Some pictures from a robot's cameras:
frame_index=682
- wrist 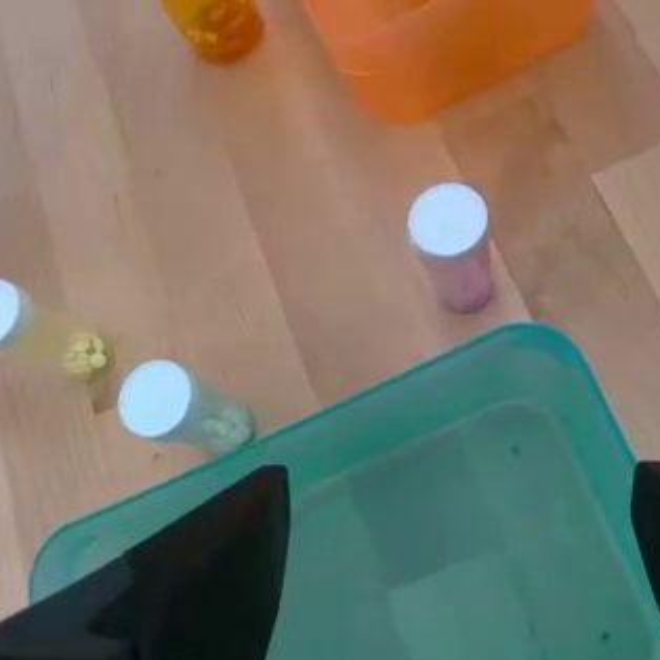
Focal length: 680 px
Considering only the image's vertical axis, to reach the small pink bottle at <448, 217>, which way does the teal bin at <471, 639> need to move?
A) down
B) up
B)
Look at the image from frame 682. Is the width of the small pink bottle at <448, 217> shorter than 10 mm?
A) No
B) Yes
A)
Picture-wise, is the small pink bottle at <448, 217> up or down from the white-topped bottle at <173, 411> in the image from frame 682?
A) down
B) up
B)
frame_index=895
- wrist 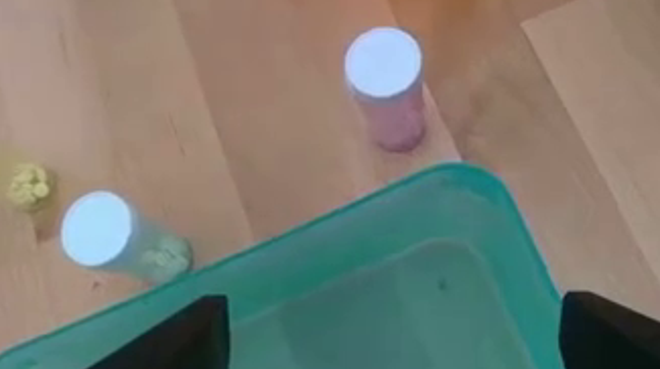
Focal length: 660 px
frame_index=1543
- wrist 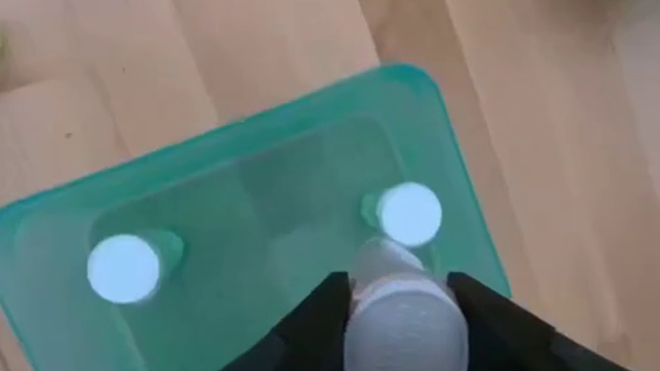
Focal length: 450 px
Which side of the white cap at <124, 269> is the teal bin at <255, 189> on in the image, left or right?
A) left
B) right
B)
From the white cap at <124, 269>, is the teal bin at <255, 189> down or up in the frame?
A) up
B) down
A)
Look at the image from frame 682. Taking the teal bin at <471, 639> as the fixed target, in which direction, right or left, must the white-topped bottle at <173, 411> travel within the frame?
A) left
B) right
B)
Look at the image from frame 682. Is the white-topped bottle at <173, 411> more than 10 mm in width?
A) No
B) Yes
B)
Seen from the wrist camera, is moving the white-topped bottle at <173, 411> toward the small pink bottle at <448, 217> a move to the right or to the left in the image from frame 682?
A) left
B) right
B)
